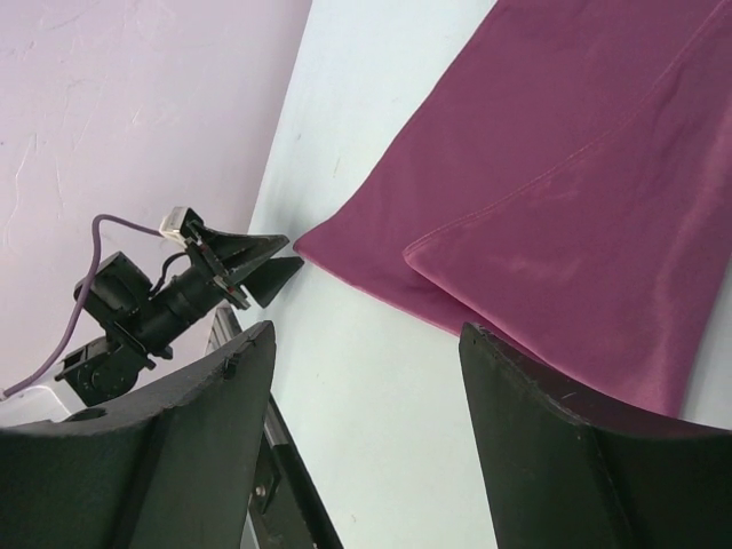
Centering the tool tip on the cloth at pixel x=547, y=205 calls for a sideways translation of 0.117 m right.
The forward distance from the fingertips along the gripper's axis to the cloth at pixel x=547, y=205 is 0.134 m.
